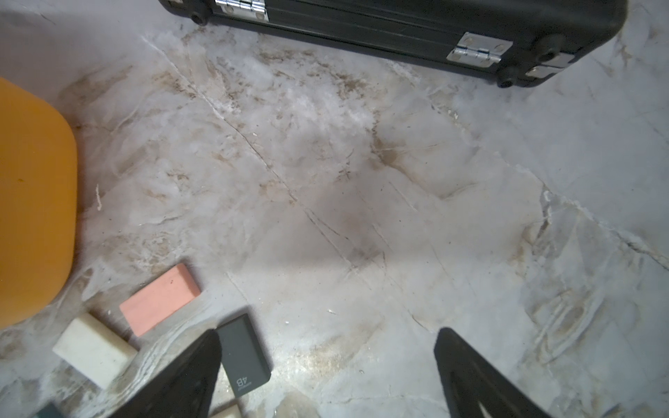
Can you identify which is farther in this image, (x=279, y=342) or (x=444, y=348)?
(x=279, y=342)

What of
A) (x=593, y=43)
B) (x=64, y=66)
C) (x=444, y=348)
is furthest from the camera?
(x=64, y=66)

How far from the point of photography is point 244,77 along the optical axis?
18.1 cm

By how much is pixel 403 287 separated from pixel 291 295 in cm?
8.4

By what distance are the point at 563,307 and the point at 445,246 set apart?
104mm

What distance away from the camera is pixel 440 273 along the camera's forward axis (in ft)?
0.59

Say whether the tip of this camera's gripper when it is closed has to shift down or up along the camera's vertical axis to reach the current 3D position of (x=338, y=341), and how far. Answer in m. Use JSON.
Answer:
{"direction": "down", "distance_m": 0.041}

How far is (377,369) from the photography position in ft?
0.57

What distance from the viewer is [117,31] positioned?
7.02 inches

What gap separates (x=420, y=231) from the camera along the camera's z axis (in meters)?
0.18

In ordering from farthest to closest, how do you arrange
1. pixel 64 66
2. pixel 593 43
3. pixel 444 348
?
pixel 64 66
pixel 593 43
pixel 444 348

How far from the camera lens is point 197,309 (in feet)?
0.56

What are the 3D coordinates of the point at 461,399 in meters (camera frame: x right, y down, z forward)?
(0.046, 0.062, 0.082)

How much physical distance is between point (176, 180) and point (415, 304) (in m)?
0.20

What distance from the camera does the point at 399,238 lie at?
7.10 inches

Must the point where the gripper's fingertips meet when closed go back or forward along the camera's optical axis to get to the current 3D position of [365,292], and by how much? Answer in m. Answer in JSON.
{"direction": "forward", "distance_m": 0.081}

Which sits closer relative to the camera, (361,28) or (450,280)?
(361,28)

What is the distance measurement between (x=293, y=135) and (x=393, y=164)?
80mm

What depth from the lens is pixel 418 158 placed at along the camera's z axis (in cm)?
18.5

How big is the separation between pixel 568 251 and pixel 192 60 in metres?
0.33

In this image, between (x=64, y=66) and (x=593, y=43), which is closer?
(x=593, y=43)

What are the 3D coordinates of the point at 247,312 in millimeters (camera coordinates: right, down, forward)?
(-59, 71, 171)

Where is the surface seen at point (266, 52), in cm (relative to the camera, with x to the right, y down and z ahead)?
(-4.9, -11.3, 18.3)

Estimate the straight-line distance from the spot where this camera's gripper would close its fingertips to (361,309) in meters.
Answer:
0.09

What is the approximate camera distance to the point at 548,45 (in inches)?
5.56

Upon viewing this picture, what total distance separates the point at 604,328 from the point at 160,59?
395 millimetres

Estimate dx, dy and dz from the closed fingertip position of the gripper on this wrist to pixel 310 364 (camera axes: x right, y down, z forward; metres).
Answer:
(-0.014, 0.055, 0.076)
